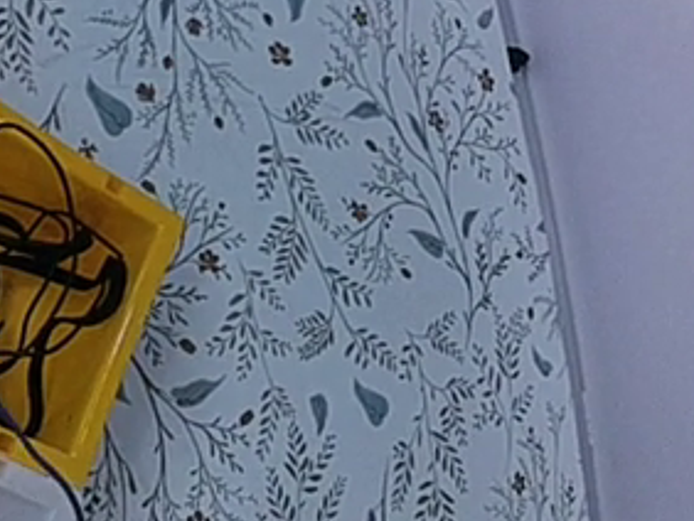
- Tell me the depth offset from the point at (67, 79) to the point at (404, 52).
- 0.168m
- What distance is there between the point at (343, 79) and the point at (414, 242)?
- 0.114m
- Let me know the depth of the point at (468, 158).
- 0.594m
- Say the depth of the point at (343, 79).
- 0.529m
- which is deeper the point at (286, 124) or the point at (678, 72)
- the point at (678, 72)
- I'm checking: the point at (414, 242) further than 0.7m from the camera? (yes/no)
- no
